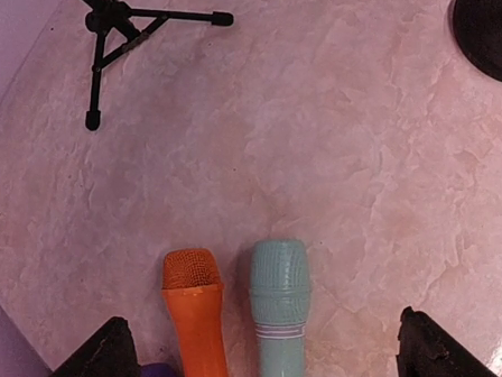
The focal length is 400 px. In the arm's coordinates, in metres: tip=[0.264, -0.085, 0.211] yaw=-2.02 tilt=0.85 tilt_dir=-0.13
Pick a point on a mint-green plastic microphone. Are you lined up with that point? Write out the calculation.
Mint-green plastic microphone: at (279, 263)
Where the gripper would land if lowered vertically: (359, 292)
Error right in the picture ≈ -0.048 m
Error up in the picture ≈ 0.024 m
Picture right, in the arm's axes = (cos(yaw), sin(yaw)) = (cos(-2.02), sin(-2.02)) = (-0.434, -0.901)
Picture up, in the arm's axes = (-sin(yaw), cos(yaw)) = (0.901, -0.434)
Move = error right × picture right + error up × picture up = -0.048 × (-0.434, -0.901) + 0.024 × (0.901, -0.434) = (0.042, 0.033) m
Target = tip + move = (0.264, -0.085) + (0.042, 0.033) = (0.306, -0.052) m
Distance to move = √(0.042² + 0.033²) = 0.053 m
Lined up (within 0.02 m)? 0.053 ≥ 0.02, so no
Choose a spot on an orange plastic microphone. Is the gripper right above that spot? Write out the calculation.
Orange plastic microphone: at (192, 291)
Where the gripper would land if lowered vertically: (359, 292)
Error right in the picture ≈ -0.114 m
Error up in the picture ≈ 0.005 m
Picture right, in the arm's axes = (cos(yaw), sin(yaw)) = (cos(-2.02), sin(-2.02)) = (-0.434, -0.901)
Picture up, in the arm's axes = (-sin(yaw), cos(yaw)) = (0.901, -0.434)
Move = error right × picture right + error up × picture up = -0.114 × (-0.434, -0.901) + 0.005 × (0.901, -0.434) = (0.054, 0.101) m
Target = tip + move = (0.264, -0.085) + (0.054, 0.101) = (0.318, 0.016) m
Distance to move = √(0.054² + 0.101²) = 0.115 m
Lined up (within 0.02 m)? 0.115 ≥ 0.02, so no
